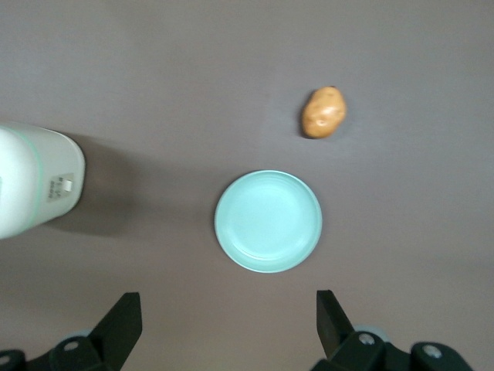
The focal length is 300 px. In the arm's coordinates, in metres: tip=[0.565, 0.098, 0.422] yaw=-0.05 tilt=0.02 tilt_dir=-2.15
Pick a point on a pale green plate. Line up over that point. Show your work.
Pale green plate: at (268, 218)
Spot straight below the gripper: (248, 183)
Error right in the image ≈ 0.037 m
Error up in the image ≈ -0.068 m
Image right, in the arm's axes = (cos(yaw), sin(yaw)) = (cos(-0.05), sin(-0.05)) = (0.999, -0.050)
Image up, in the arm's axes = (-sin(yaw), cos(yaw)) = (0.050, 0.999)
Move = error right * image right + error up * image up = 0.037 * (0.999, -0.050) + (-0.068) * (0.050, 0.999) = (0.034, -0.070) m
New position = tip + move = (0.565, 0.098) + (0.034, -0.070) = (0.599, 0.028) m
Distance to move = sqrt(0.034^2 + (-0.070)^2) = 0.078 m
Lined up before the move (within 0.02 m)? 0.078 >= 0.02, so no
